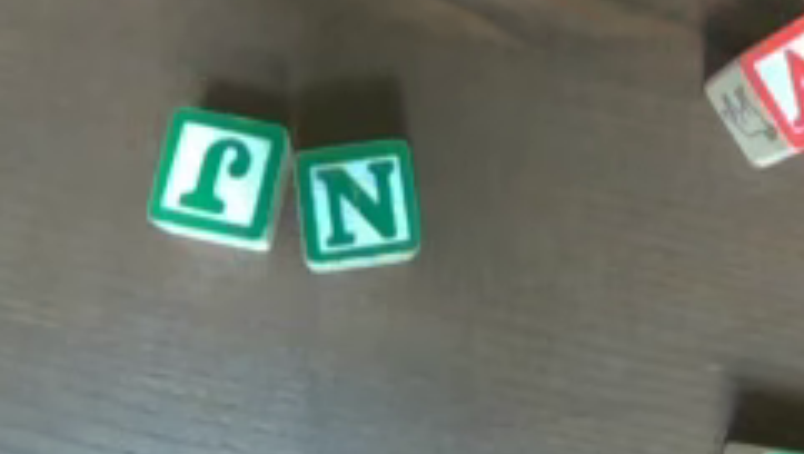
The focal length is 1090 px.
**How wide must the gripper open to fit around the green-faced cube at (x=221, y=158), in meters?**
0.030 m

